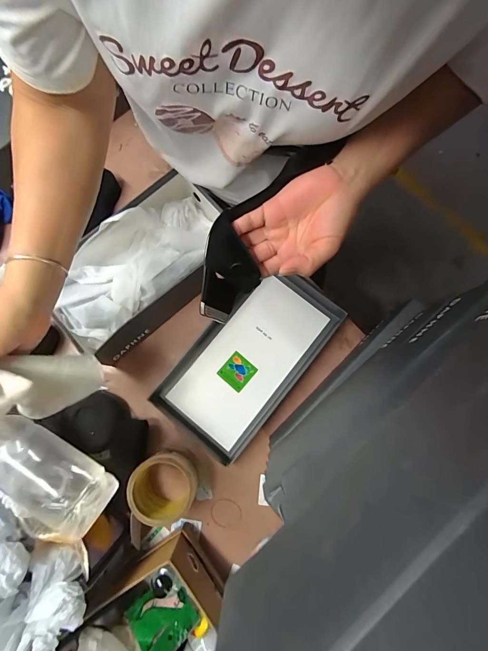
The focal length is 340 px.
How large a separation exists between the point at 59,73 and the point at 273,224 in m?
0.22

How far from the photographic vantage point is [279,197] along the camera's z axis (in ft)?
1.09

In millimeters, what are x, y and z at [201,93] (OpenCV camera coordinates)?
(-33, -179, 261)

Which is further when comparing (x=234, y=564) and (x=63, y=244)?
(x=234, y=564)

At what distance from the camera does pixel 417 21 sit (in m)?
0.20

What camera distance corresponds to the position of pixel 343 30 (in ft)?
0.68

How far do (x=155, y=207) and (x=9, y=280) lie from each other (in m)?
0.29

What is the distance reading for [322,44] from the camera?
0.22 m

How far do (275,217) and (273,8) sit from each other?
16.1 cm

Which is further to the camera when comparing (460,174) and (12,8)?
(460,174)

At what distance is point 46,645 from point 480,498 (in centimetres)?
43.8

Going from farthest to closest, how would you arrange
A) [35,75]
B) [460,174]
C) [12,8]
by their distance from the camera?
[460,174]
[35,75]
[12,8]

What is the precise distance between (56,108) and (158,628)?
592 mm

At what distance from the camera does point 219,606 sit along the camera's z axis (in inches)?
17.87

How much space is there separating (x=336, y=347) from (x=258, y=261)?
27.6cm

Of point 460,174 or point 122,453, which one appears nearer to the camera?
point 122,453

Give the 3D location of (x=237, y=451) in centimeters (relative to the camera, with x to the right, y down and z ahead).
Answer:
(-1.0, 19.7, 52.9)

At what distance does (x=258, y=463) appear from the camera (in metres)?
0.53

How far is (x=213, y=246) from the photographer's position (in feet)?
1.12

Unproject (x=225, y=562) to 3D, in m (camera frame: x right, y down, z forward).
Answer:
(-0.028, 0.356, 0.507)

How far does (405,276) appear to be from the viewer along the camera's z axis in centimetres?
142.4

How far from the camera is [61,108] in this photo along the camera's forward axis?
0.33 meters

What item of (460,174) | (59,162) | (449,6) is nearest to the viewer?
(449,6)
